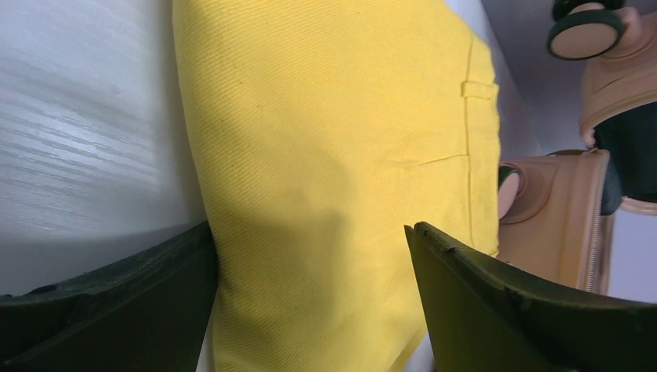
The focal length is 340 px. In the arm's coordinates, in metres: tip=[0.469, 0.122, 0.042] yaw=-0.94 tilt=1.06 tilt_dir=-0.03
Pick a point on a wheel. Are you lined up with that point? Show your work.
Wheel: at (585, 35)
Spot straight below the gripper: (303, 225)
Gap right in the image: about 0.281 m
Gap up in the image: about 0.136 m
Image right, in the arm's axes = (cos(yaw), sin(yaw)) = (cos(-0.94), sin(-0.94)) = (0.590, -0.808)
Image up, in the arm's axes = (-sin(yaw), cos(yaw)) = (0.808, 0.590)
Move = gap right * image right + gap up * image up = 0.281 * (0.590, -0.808) + 0.136 * (0.808, 0.590) = (0.276, -0.147) m
Goal = tip + move = (0.469, 0.122) + (0.276, -0.147) = (0.745, -0.025) m
Length of the move = sqrt(0.276^2 + (-0.147)^2) = 0.313 m
Lined up (within 0.02 m)? 0.313 >= 0.02, so no
